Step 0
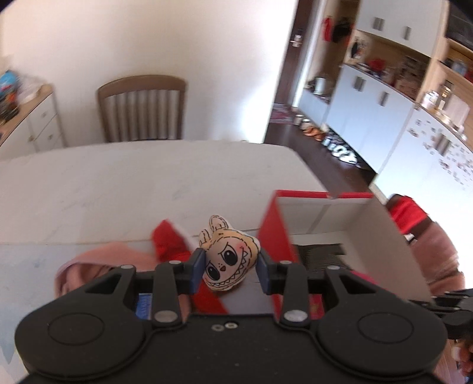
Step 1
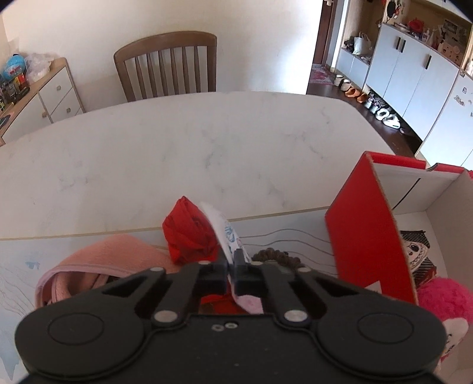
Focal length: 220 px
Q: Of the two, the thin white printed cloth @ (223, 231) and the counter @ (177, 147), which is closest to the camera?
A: thin white printed cloth
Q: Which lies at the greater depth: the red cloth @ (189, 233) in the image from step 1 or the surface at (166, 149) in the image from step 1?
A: surface at (166, 149) in the image from step 1
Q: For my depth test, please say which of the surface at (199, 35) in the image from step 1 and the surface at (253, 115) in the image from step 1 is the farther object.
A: surface at (199, 35) in the image from step 1
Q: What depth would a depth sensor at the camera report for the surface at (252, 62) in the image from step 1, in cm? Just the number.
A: 95.3
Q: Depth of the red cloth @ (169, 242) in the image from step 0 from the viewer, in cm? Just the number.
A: 29.1
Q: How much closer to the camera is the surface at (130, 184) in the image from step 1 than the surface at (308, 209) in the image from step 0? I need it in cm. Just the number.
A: 5.7
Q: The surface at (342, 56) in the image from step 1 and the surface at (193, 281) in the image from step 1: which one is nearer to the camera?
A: surface at (193, 281) in the image from step 1
